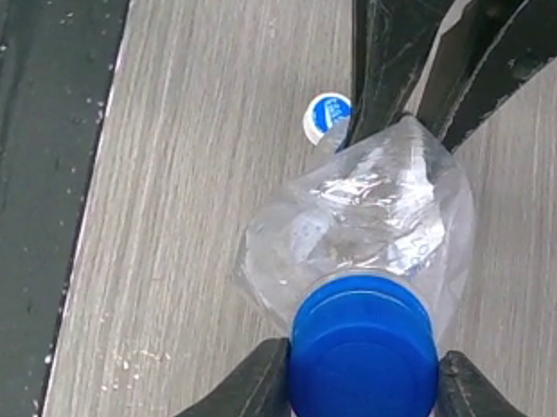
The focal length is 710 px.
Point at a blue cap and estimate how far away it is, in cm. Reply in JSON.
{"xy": [365, 365], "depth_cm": 13.6}
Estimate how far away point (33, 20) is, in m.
0.389
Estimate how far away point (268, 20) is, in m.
0.422
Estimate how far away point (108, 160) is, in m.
0.392
